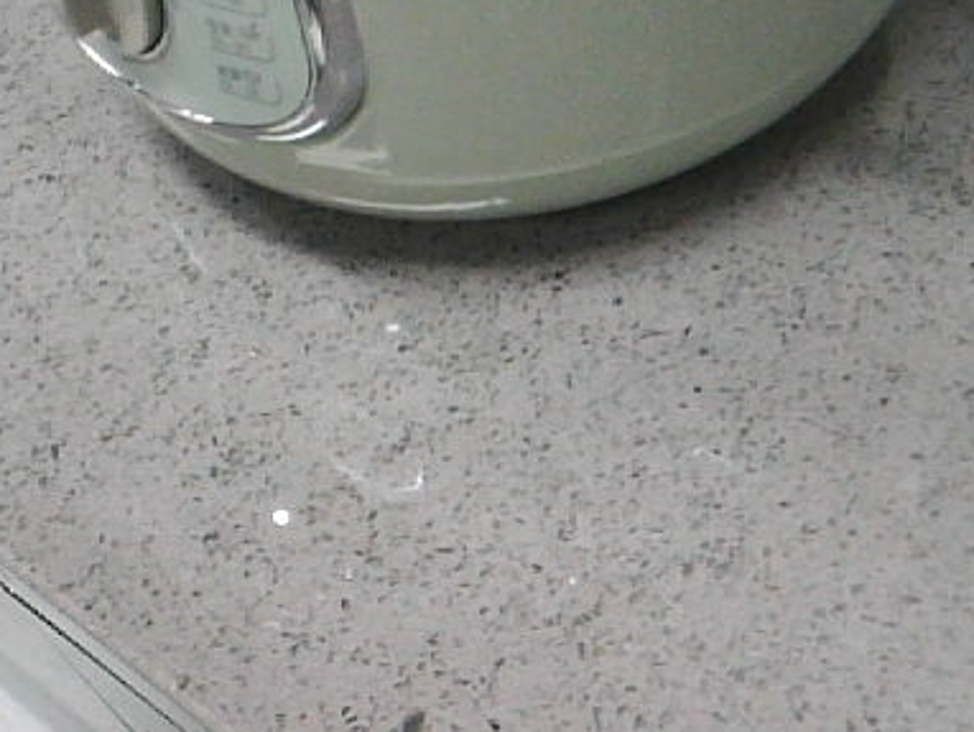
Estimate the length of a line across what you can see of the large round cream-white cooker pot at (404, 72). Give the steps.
Real size ≈ 18.1 cm
Edge pixels: (113, 73), (827, 73)
Apparent size = 827 - 113 = 714 px
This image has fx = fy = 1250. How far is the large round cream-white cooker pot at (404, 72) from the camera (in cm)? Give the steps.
Depth = focal length · real size / apparent size = 1250 · 18.1 / 714 = 31.7 cm
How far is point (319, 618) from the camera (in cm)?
29.6
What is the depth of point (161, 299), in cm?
35.4
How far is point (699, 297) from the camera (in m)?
0.33
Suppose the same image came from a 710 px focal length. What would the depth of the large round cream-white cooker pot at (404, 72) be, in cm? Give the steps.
Depth = focal length · real size / apparent size = 710 · 18.1 / 714 = 18.0 cm
